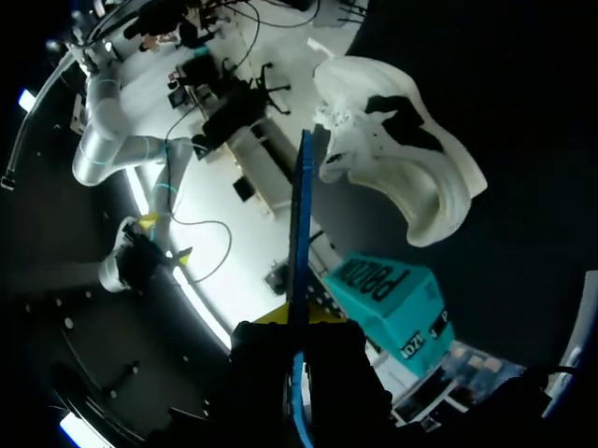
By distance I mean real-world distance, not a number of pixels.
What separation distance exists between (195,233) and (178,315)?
4.611 feet

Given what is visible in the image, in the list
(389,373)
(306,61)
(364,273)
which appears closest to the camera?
(364,273)

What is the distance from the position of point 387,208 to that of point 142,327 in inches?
129.30

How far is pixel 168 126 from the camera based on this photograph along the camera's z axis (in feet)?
9.768

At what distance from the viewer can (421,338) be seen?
33.7cm

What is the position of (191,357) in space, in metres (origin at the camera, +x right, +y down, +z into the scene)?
(-1.828, 2.160, 2.437)

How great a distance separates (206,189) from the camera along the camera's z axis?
302.3 centimetres

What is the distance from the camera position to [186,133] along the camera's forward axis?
3.046 meters

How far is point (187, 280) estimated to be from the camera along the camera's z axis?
2908 millimetres

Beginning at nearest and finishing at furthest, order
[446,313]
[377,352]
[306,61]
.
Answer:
1. [446,313]
2. [306,61]
3. [377,352]

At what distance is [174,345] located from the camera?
235.4cm

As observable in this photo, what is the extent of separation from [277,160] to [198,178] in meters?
1.429

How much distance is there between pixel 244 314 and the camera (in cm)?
301.6

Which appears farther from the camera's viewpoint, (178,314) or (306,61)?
(178,314)

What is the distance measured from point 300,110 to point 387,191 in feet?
6.401

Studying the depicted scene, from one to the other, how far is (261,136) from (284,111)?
4.289ft

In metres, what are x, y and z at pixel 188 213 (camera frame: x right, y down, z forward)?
(-1.883, -0.265, 2.963)

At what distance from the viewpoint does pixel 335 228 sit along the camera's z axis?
759 millimetres

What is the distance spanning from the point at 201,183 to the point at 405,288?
3.387 m

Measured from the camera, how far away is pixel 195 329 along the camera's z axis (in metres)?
2.535

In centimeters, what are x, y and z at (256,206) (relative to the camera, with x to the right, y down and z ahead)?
(-69.3, -35.7, 311.8)

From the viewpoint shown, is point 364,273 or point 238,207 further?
point 238,207

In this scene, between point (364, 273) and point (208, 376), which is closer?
point (364, 273)
